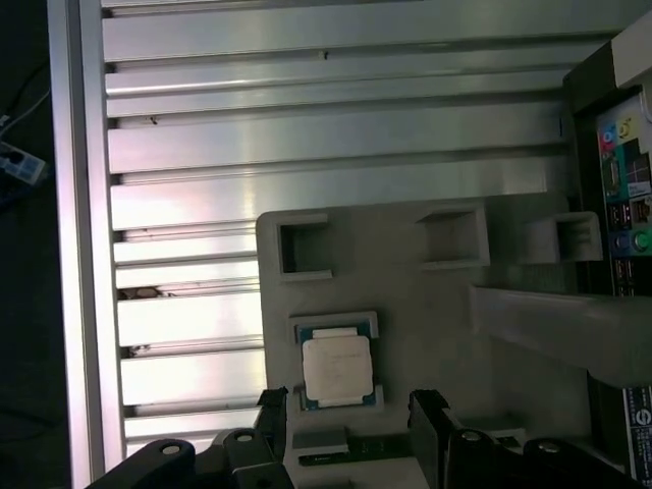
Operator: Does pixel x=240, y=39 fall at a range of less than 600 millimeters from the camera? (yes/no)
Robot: Yes
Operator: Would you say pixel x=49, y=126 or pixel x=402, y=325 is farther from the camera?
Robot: Pixel x=49, y=126
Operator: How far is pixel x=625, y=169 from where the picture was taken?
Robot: About 246 millimeters
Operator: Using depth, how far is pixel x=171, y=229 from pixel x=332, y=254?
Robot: About 112 millimeters
